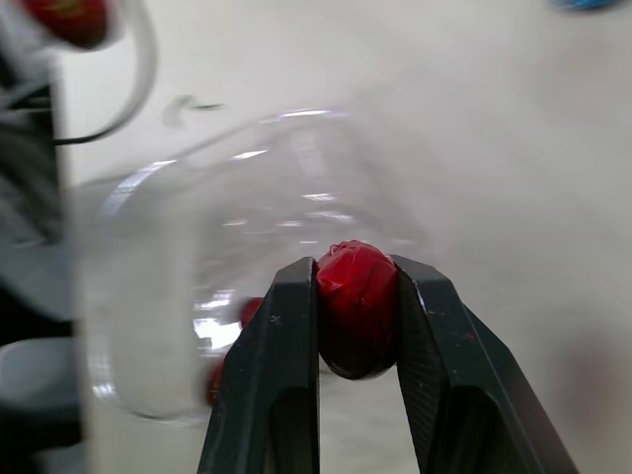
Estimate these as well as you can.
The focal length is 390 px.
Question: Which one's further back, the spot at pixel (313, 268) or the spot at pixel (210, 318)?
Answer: the spot at pixel (210, 318)

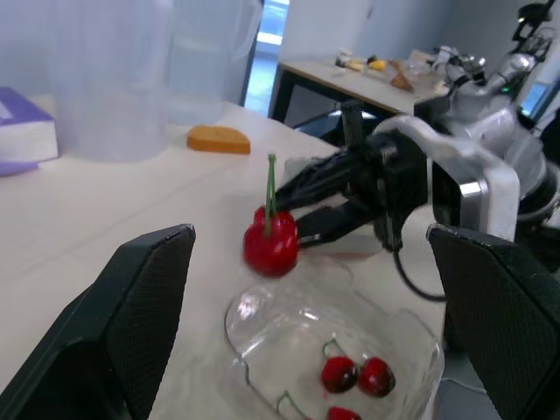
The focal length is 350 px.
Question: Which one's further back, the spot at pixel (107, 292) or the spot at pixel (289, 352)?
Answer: the spot at pixel (289, 352)

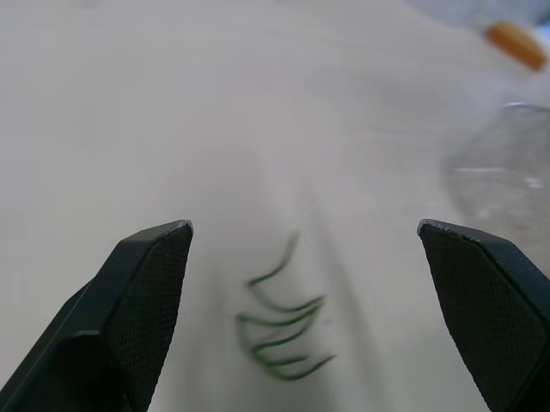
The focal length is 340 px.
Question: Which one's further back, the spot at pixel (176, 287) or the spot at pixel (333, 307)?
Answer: the spot at pixel (333, 307)

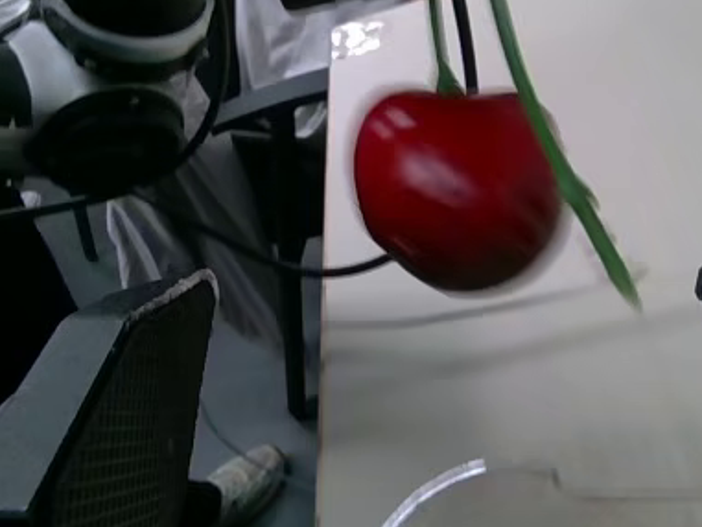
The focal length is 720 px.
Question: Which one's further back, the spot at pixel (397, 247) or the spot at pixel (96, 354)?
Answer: the spot at pixel (397, 247)

